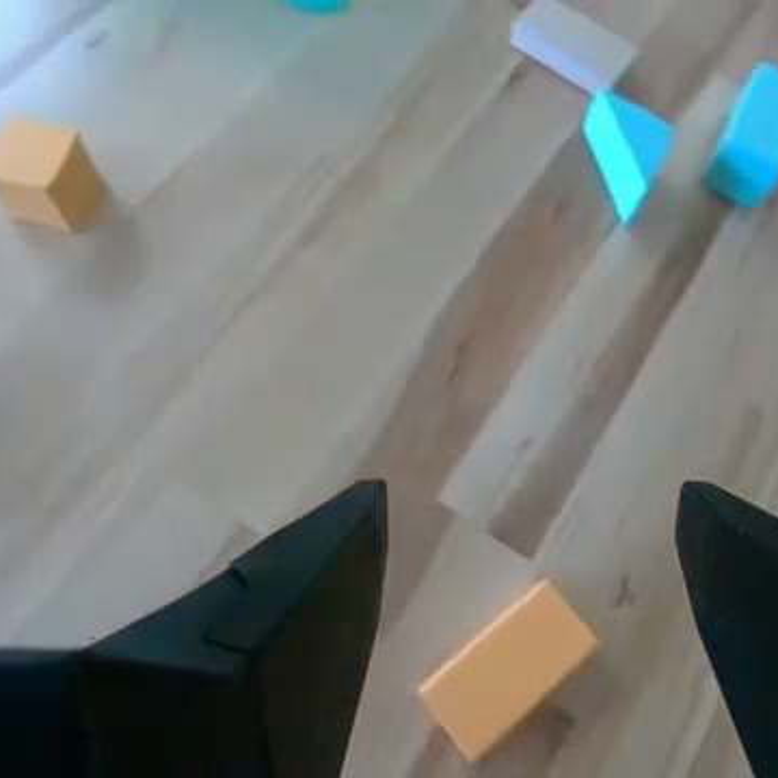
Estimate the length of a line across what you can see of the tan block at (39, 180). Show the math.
True size ≈ 4.1 cm
Edge pixels: (30, 222), (53, 125)
Apparent size = √((53 − 30)² + (222 − 125)²) = 100 px
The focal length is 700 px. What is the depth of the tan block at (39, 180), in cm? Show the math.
Distance = focal length × true size ÷ apparent size = 700 × 4.1 ÷ 100 = 28.7 cm
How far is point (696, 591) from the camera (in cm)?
10.0
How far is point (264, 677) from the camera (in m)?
0.06
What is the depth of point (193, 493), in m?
0.27
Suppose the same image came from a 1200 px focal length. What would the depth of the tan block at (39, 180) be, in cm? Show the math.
Distance = focal length × true size ÷ apparent size = 1200 × 4.1 ÷ 100 = 49.2 cm
